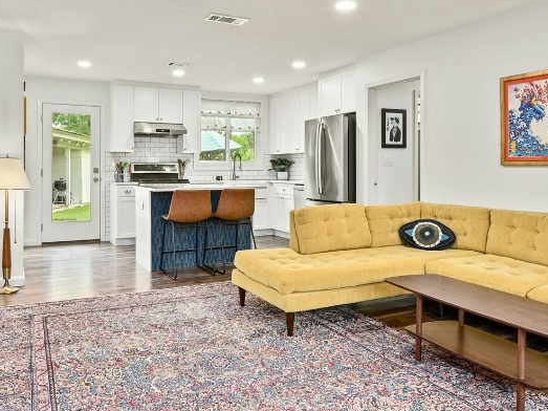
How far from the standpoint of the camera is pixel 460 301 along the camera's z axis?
3.00m

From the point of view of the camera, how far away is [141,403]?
259 centimetres

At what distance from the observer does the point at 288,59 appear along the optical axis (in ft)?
20.8

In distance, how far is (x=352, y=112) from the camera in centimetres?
664

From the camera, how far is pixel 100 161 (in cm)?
805

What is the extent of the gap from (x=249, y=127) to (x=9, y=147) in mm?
4952

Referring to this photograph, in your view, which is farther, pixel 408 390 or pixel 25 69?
pixel 25 69

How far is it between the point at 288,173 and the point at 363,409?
6.88 metres

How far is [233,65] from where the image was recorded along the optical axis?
670cm

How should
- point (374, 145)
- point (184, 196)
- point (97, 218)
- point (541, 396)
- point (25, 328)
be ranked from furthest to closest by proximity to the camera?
point (97, 218) → point (374, 145) → point (184, 196) → point (25, 328) → point (541, 396)

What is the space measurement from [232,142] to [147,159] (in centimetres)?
167

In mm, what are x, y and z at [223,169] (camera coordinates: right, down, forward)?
(-918, -671, 9102)

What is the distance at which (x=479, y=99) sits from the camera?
4891mm

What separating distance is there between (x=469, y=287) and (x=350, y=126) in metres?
3.60

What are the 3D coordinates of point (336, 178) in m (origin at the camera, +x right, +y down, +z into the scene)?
(0.82, -0.37, 6.79)

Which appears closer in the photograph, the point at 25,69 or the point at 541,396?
the point at 541,396

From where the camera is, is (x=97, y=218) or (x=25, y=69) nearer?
(x=25, y=69)

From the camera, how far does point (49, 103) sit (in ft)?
24.9

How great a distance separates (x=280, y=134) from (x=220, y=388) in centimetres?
664

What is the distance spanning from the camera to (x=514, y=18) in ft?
14.8

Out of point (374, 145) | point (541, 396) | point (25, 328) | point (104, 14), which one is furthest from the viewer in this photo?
point (374, 145)

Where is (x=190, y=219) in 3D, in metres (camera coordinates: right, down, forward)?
(-0.91, 0.14, 5.47)

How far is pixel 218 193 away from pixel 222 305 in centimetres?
167
